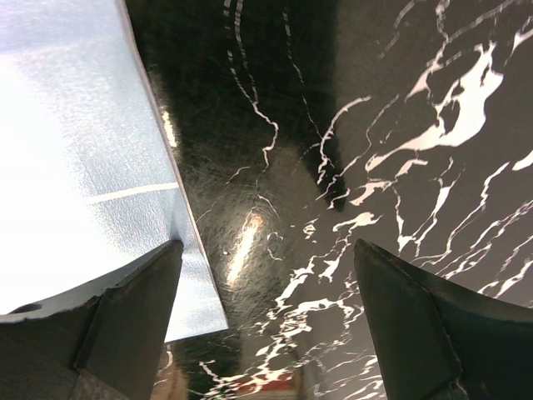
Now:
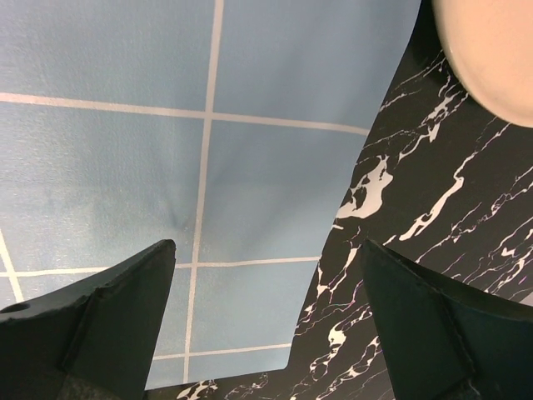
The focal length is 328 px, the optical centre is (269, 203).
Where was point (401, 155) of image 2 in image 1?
[518, 38]
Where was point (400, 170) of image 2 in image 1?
[516, 64]
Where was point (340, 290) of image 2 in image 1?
[429, 240]
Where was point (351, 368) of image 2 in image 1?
hidden
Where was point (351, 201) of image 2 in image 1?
[436, 124]
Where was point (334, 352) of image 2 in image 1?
hidden
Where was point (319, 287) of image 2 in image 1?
[400, 238]
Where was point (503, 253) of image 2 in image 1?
out of view
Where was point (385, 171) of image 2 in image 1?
[489, 70]
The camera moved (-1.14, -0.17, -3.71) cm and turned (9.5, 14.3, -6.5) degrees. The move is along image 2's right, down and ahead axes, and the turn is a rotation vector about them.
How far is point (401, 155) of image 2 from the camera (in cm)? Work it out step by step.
In image 1: (518, 38)
Lens distortion: small
Corrected for the turn = (518, 38) rotated by (-9.5, -14.3, 6.5) degrees = (409, 138)
Shift in y = 138 - 155 = -17 px
Pixels from centre = 138 - 203 = -65 px
Depth = (focal length × move down - pixels from centre × move ahead) / shift = (328 × (-0.17) - (-65) × (-3.71)) / (-17) = (-55.76 - 241.15) / (-17) = -296.91 / (-17) = 17.5 cm
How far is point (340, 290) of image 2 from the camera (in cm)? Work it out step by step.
In image 1: (429, 240)
Lens distortion: small
Corrected for the turn = (429, 240) rotated by (-9.5, -14.3, 6.5) degrees = (333, 304)
Shift in y = 304 - 290 = 14 px
Pixels from centre = 304 - 203 = 101 px
Depth = (focal length × move down - pixels from centre × move ahead) / shift = (328 × (-0.17) - 101 × (-3.71)) / 14 = (-55.76 - (-374.71)) / 14 = 318.95 / 14 = 22.8 cm
